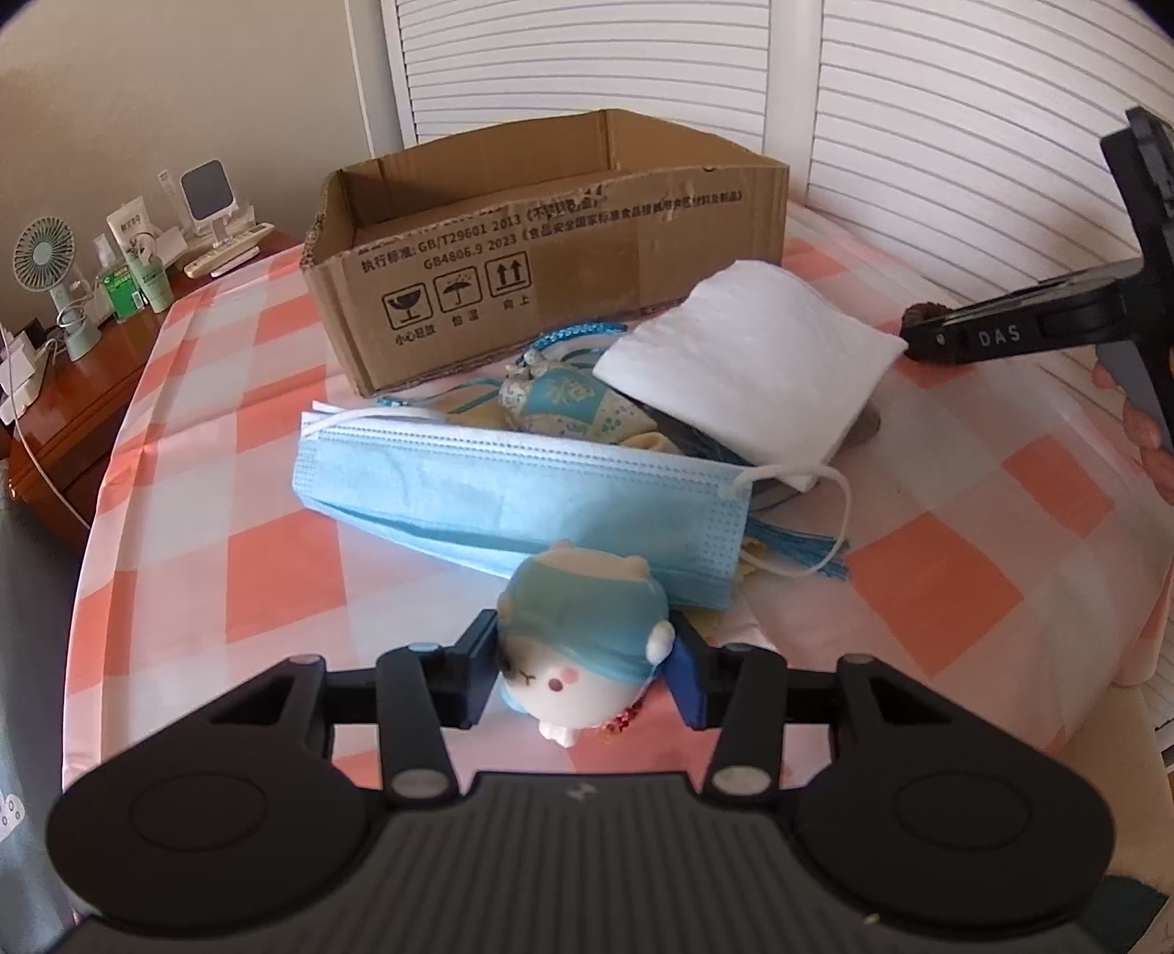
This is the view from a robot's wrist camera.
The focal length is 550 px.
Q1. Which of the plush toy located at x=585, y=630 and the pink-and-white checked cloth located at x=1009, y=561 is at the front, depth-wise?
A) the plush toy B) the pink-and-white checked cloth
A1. A

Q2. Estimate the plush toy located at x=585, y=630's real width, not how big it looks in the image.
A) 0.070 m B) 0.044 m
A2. B

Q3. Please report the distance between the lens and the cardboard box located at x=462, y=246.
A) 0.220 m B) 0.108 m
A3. A

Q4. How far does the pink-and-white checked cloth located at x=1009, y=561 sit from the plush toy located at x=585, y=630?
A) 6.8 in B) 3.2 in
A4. A

